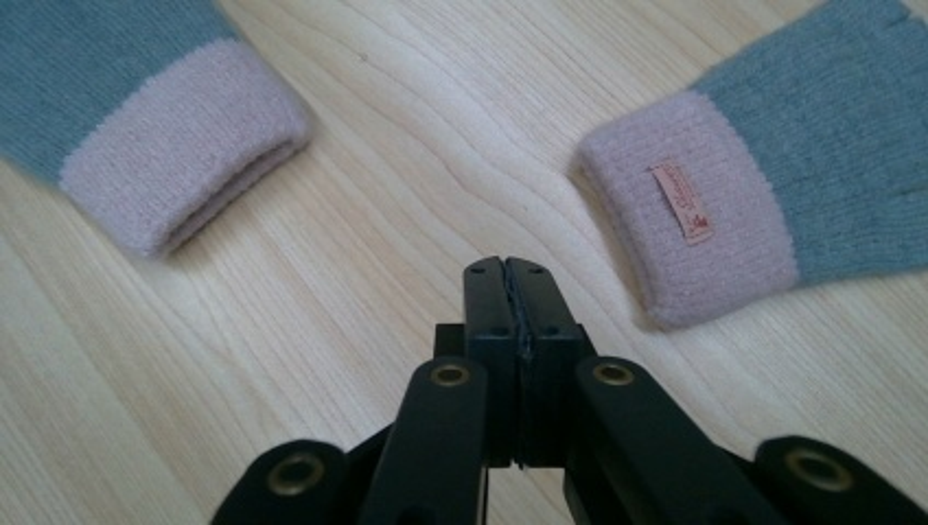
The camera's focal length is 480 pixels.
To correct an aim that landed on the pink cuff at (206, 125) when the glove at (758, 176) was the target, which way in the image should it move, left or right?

right

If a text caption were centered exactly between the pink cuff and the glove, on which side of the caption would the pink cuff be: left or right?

left

